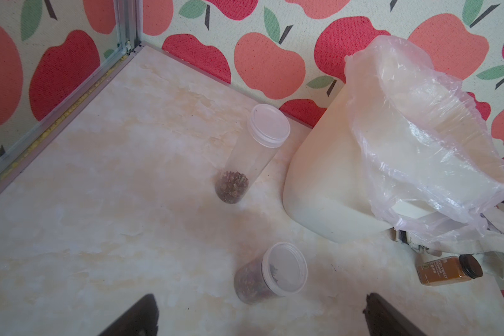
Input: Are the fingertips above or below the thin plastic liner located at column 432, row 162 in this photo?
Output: The fingertips appear below the thin plastic liner located at column 432, row 162 in the photo.
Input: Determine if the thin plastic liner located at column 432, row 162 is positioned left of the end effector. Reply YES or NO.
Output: NO
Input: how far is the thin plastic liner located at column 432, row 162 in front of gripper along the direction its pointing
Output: 14.1 centimetres in the pointing direction.
